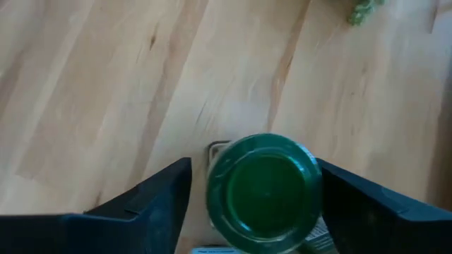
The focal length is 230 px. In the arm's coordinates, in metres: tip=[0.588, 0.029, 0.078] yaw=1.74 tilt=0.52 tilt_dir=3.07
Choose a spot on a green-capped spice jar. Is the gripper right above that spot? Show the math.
Green-capped spice jar: at (264, 180)
Going straight down, the gripper lands at: (252, 165)
Error right in the image ≈ -0.002 m
Error up in the image ≈ -0.005 m
Image right, in the arm's axes = (cos(yaw), sin(yaw)) = (cos(1.74), sin(1.74)) = (-0.168, 0.986)
Image up, in the arm's axes = (-sin(yaw), cos(yaw)) = (-0.986, -0.168)
Move = error right × image right + error up × image up = -0.002 × (-0.168, 0.986) + (-0.005) × (-0.986, -0.168) = (0.005, -0.001) m
New position = tip + move = (0.588, 0.029) + (0.005, -0.001) = (0.593, 0.028) m
Length of the move = √(0.005² + (-0.001)²) = 0.005 m
Lined up (within 0.02 m)? 0.005 < 0.02, so yes
